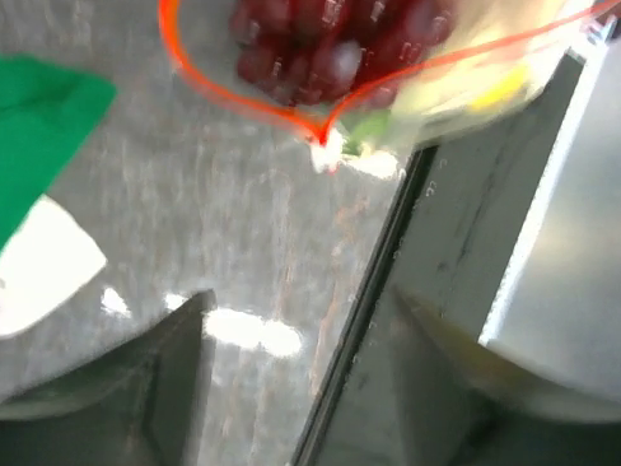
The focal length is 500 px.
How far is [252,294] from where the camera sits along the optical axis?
1.194 ft

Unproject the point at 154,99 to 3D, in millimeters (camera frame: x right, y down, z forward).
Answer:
(-100, -85, 319)

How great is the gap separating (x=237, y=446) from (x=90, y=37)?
0.30 metres

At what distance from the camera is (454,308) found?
0.43m

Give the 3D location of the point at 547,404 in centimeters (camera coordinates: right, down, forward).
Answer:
(3.5, 2.5, 7.3)

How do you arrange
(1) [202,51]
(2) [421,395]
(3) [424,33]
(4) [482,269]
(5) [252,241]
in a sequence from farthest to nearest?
(4) [482,269]
(5) [252,241]
(1) [202,51]
(3) [424,33]
(2) [421,395]

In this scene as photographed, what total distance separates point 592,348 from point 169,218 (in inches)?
17.38

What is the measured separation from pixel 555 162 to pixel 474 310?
0.15m

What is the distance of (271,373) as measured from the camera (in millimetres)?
380

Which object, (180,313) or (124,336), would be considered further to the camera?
(124,336)

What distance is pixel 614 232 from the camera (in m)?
0.49

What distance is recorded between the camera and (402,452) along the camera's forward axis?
436 mm

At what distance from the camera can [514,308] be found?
46.1cm

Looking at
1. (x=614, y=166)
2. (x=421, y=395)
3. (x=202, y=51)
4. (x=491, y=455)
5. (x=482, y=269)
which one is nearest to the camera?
(x=491, y=455)

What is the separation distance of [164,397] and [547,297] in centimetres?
45.9

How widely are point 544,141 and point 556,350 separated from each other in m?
0.21

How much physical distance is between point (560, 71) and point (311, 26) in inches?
12.67

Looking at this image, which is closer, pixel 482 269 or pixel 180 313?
pixel 180 313

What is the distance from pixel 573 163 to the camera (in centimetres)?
46.0

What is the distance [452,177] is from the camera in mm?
413

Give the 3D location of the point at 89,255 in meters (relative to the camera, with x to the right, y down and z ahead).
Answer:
(-0.139, 0.014, 0.313)

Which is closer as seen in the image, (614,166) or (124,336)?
(124,336)

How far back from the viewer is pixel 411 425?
0.12m
